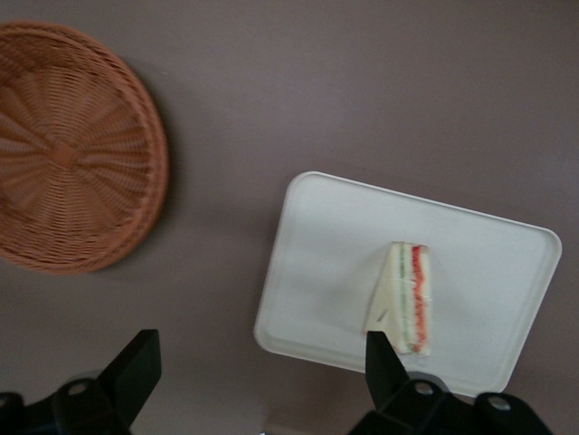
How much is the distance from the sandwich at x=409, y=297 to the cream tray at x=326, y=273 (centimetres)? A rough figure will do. 11 cm
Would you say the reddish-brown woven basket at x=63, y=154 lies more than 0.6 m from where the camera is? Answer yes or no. No
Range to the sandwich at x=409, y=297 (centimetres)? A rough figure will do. 44 cm
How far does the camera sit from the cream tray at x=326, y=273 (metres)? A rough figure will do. 0.49 m
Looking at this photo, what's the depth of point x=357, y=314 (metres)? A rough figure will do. 0.50 m
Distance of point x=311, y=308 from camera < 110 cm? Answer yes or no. Yes
